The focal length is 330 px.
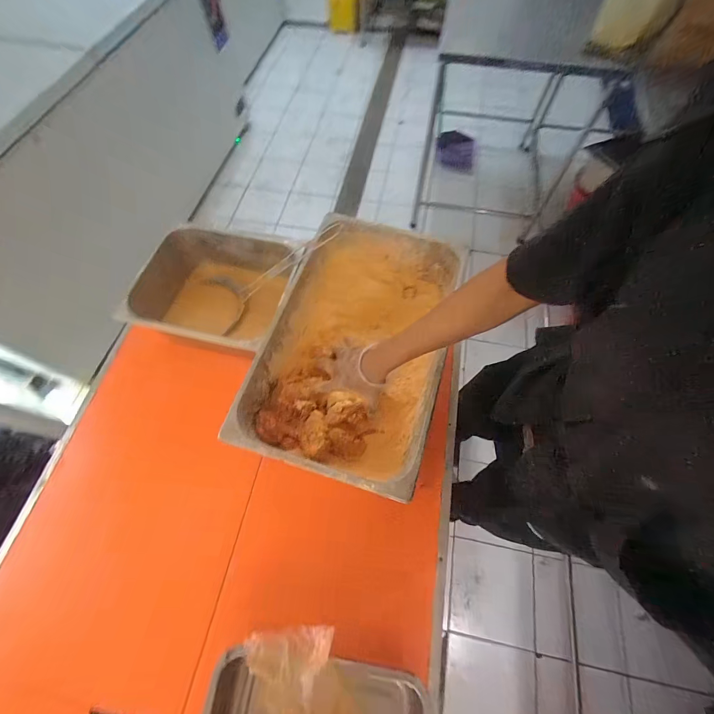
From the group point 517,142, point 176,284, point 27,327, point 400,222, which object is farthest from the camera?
point 517,142

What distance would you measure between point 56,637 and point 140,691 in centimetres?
18.1

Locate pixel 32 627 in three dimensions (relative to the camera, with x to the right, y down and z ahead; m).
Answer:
(-0.565, 0.471, 0.572)

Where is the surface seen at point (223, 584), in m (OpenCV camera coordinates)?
(-0.293, 0.497, 0.719)

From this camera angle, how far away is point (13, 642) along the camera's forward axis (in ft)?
1.81

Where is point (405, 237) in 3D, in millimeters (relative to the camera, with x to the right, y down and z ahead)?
(106, -262, 721)

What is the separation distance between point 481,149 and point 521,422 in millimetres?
2493

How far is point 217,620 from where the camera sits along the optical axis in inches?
26.05

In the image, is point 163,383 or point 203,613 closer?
point 203,613

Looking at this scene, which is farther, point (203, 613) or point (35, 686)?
point (203, 613)

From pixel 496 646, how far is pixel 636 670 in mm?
468

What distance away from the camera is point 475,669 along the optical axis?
3.709 ft

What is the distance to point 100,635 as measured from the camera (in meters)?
0.59

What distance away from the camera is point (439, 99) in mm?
2234

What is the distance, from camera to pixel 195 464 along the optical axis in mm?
848

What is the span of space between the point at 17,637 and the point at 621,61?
245.8 cm

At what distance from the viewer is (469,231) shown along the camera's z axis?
1904mm

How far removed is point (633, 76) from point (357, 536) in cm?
208.7

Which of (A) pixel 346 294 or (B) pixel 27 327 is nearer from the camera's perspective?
(A) pixel 346 294

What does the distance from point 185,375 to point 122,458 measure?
0.768 feet

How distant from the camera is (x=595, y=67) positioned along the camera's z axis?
1.31 m

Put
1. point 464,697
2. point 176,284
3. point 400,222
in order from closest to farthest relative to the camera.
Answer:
1. point 176,284
2. point 464,697
3. point 400,222

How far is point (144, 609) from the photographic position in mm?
646
